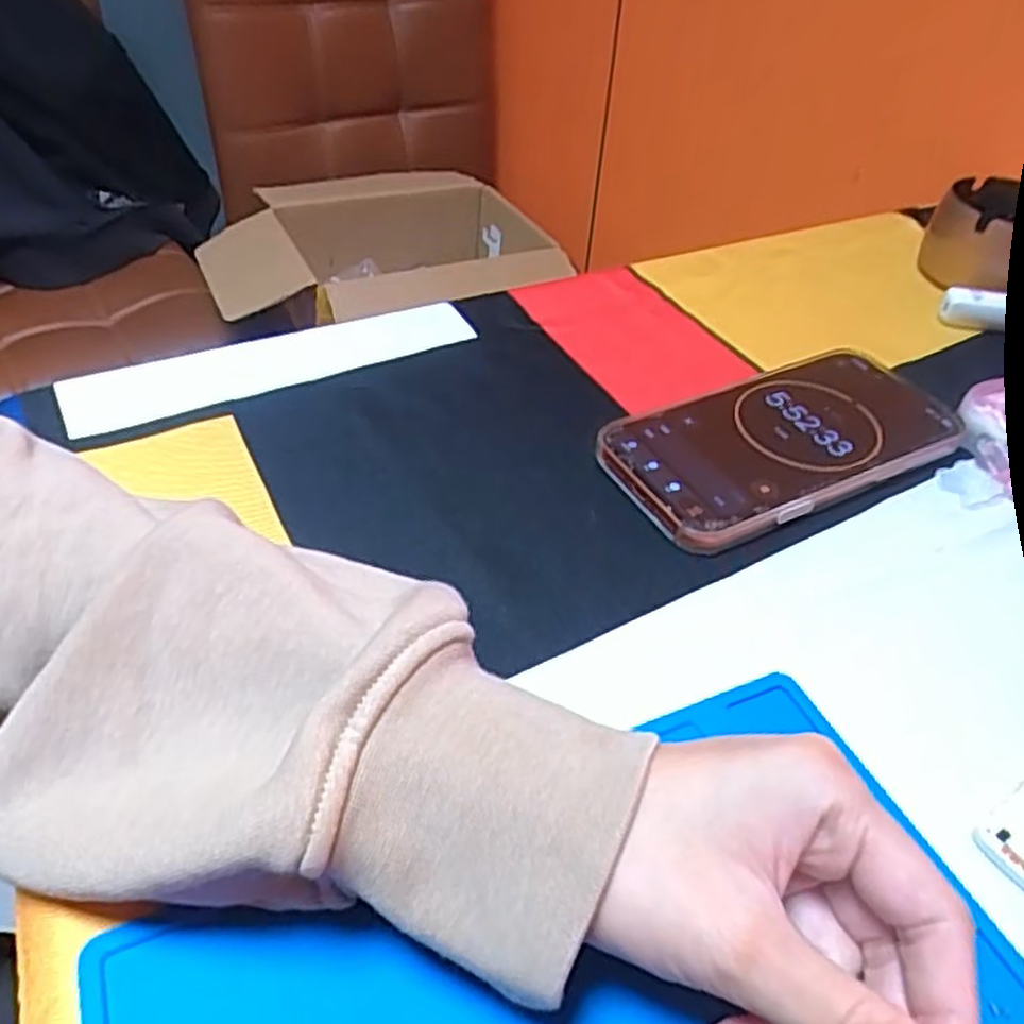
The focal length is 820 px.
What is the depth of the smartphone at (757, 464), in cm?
37.7
